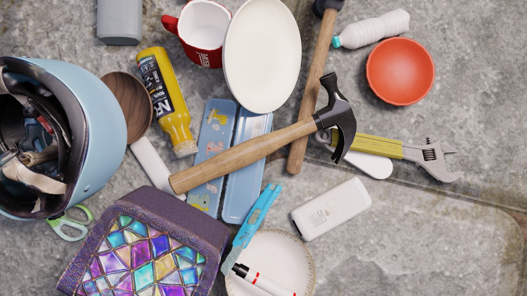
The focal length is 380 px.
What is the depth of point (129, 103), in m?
0.612
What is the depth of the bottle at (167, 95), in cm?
63.3
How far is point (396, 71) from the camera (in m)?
0.651
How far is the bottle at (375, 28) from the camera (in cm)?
66.6
